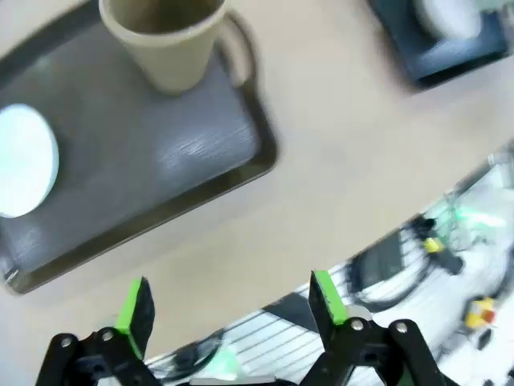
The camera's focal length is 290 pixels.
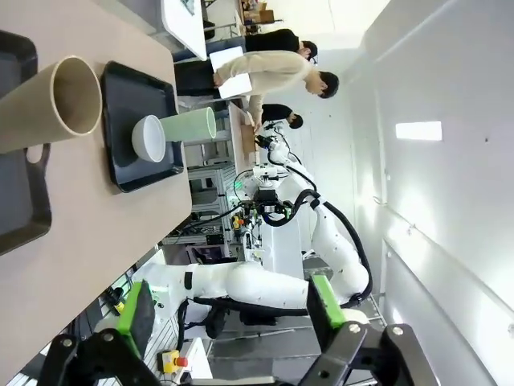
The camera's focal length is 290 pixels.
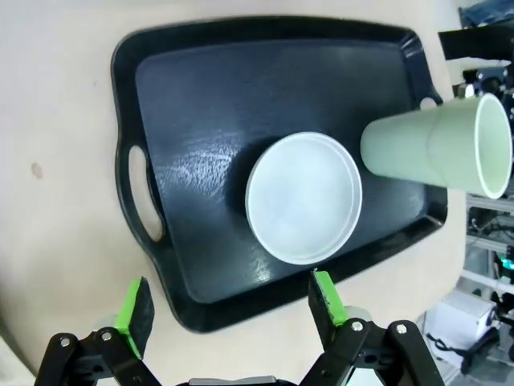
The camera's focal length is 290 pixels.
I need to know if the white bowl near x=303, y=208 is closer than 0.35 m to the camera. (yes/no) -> Yes.
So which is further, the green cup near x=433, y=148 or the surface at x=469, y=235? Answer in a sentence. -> Measured from the camera, the farther of the green cup near x=433, y=148 and the surface at x=469, y=235 is the surface at x=469, y=235.
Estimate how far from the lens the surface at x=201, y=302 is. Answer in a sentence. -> Looking through the camera, the surface at x=201, y=302 is about 0.282 m away.
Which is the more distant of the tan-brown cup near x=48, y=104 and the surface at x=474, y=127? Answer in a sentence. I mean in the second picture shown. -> In terms of distance to the camera, between the tan-brown cup near x=48, y=104 and the surface at x=474, y=127 the larger belongs to the surface at x=474, y=127.
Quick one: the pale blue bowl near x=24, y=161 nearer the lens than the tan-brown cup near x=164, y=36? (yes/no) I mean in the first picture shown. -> No.
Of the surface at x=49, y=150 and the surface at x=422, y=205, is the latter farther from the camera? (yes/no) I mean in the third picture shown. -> Yes.
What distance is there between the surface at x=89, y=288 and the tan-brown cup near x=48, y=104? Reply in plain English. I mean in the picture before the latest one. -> Straight-line distance, the surface at x=89, y=288 to the tan-brown cup near x=48, y=104: 0.358 m.
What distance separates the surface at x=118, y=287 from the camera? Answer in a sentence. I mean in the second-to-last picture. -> The surface at x=118, y=287 appears at a camera distance of 0.761 m.
